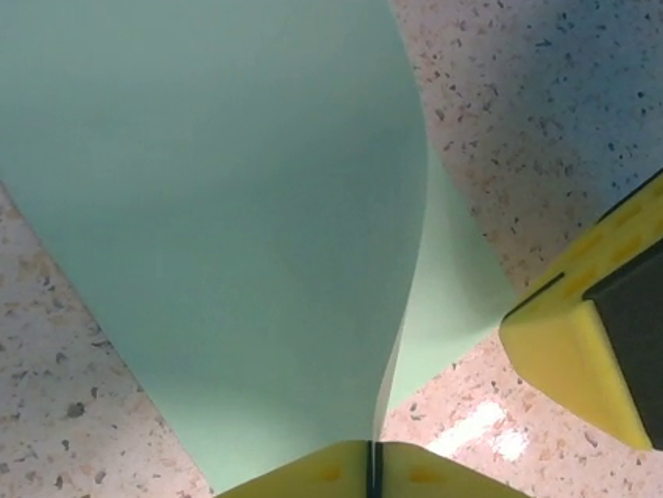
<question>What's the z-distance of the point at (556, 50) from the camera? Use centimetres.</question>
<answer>17.8 cm or so.</answer>
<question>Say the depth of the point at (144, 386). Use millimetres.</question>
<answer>143 mm, roughly.</answer>
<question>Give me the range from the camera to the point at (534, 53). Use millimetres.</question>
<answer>Close to 176 mm.</answer>
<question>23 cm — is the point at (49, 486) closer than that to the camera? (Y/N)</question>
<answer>Y</answer>
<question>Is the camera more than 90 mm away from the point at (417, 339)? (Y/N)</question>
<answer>Y</answer>
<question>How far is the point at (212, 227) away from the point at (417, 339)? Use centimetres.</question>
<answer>I get 6.1 cm.</answer>
